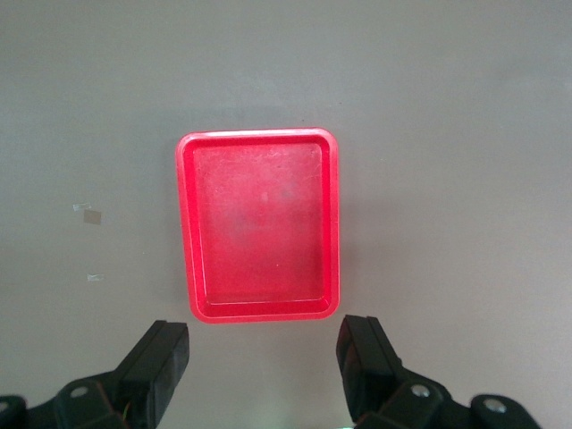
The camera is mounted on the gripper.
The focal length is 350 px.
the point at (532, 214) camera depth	61.8 cm
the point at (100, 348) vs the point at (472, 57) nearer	the point at (472, 57)
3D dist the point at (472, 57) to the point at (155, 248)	63.2 cm
